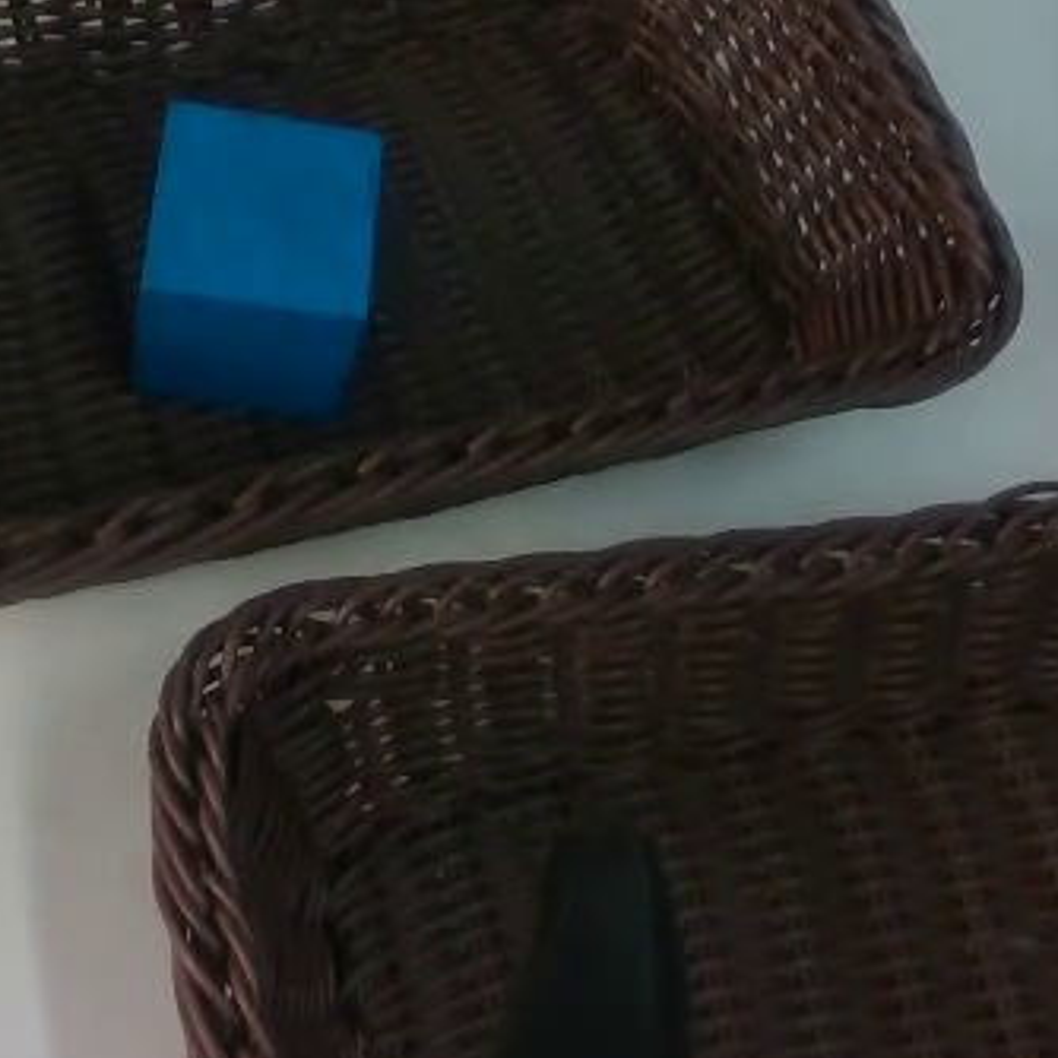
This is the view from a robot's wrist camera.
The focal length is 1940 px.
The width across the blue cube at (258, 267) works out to 1.9 inches.
